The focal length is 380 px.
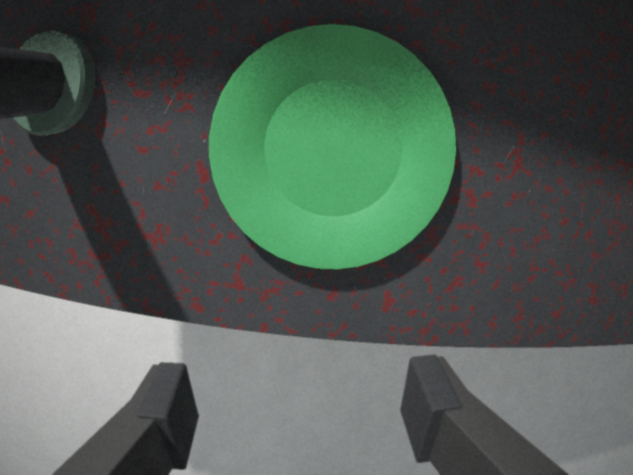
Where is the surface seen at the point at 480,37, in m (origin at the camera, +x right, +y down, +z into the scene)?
(0.136, -0.164, 0.263)

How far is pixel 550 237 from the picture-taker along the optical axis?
1.063 feet

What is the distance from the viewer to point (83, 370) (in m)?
1.258

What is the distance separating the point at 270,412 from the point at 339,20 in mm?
1380

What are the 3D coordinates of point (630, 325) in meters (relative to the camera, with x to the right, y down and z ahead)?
(0.415, 0.114, 0.373)

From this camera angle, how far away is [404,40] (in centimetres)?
26.3

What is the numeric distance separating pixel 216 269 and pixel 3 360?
170.0 centimetres

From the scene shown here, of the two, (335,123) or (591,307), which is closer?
(335,123)

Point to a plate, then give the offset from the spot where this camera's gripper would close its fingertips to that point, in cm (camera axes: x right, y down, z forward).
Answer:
[332,146], offset (1.8, -11.7, 17.4)

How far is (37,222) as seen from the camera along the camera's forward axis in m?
0.295

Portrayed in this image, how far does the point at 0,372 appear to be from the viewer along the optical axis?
126.6cm

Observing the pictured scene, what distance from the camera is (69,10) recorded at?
23.5cm

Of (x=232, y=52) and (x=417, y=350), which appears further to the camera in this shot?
(x=417, y=350)

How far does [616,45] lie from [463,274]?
0.288m

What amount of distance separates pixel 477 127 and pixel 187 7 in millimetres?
252

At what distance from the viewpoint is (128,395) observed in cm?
130.1

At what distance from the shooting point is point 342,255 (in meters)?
0.305

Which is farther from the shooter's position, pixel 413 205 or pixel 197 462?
pixel 197 462
